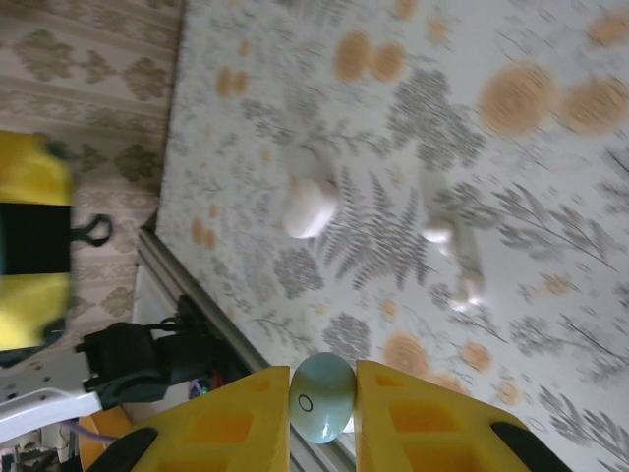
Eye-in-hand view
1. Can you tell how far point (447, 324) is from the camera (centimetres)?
Point (447, 324) sits about 26.5 centimetres away.
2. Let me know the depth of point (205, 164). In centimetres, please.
Roughly 51.9 centimetres.
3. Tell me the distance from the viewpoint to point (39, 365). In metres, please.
It's roughly 0.391 metres from the lens.
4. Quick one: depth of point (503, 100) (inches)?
It's 9.2 inches away.
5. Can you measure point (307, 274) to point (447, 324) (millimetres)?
The distance is about 149 millimetres.
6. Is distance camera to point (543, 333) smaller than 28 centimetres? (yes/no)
yes
